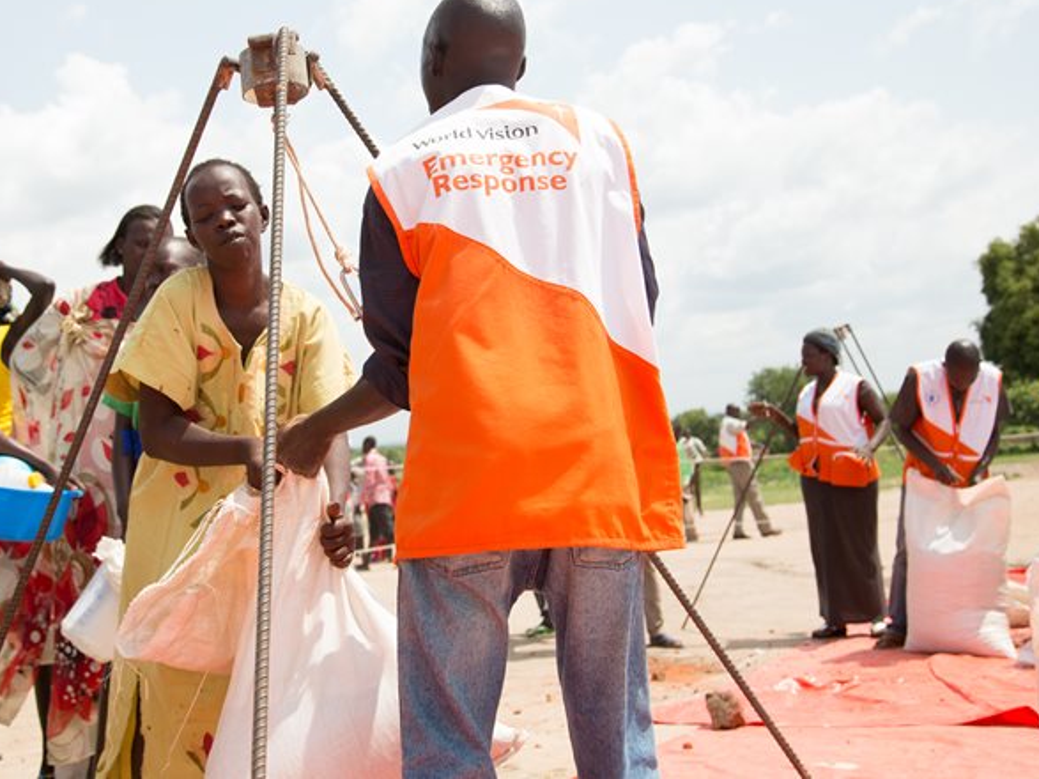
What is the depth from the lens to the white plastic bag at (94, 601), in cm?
326.6
